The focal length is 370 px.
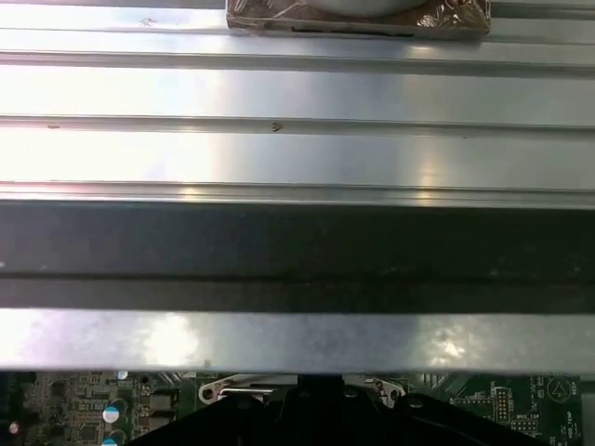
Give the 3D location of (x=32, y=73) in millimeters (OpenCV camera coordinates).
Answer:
(-159, -93, 220)

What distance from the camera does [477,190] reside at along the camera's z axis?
224mm

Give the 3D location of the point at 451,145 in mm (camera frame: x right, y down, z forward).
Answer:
(96, -50, 225)

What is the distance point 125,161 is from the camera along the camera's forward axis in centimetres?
22.1

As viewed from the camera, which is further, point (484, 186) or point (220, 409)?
point (484, 186)

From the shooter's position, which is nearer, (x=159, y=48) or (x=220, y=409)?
(x=220, y=409)

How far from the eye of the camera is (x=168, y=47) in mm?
223

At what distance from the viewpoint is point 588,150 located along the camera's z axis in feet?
0.738

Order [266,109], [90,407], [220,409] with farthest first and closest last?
[266,109]
[90,407]
[220,409]

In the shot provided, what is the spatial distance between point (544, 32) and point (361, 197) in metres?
0.155

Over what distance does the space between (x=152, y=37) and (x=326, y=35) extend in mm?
107

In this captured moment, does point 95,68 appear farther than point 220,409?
Yes

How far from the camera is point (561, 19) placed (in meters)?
0.229

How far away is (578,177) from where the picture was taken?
224 millimetres

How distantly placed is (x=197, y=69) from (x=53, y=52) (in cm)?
8.8

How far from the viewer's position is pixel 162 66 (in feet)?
0.727

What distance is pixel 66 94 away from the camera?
21.9 cm

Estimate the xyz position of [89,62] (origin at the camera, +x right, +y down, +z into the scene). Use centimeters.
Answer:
(-12.5, -10.0, 22.1)

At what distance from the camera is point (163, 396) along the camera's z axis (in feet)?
0.591

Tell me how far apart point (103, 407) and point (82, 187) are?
12.4cm

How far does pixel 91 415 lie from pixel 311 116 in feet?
0.649

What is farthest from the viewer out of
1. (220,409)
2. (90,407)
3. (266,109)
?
(266,109)
